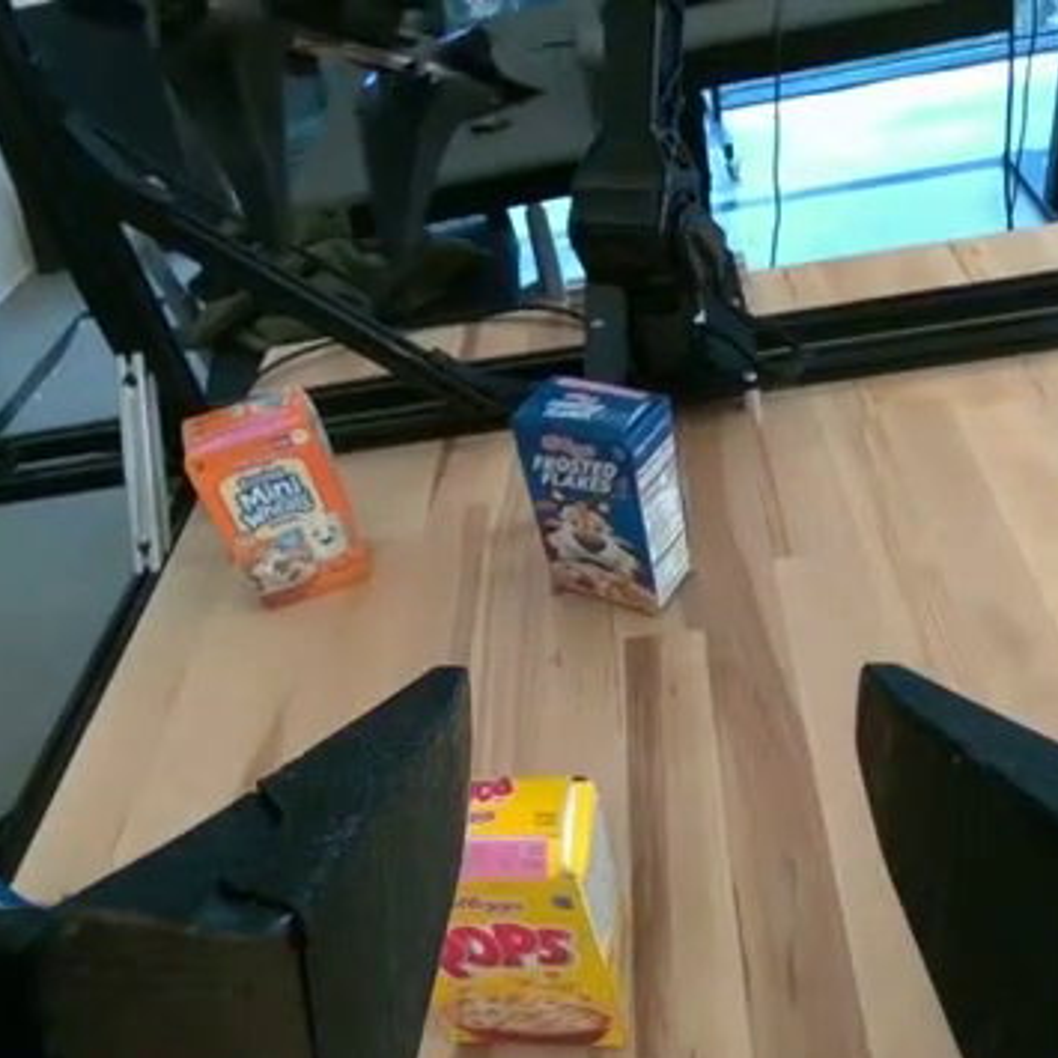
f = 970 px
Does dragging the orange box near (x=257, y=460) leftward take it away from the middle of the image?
Yes.
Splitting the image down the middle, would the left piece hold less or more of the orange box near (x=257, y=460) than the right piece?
More.
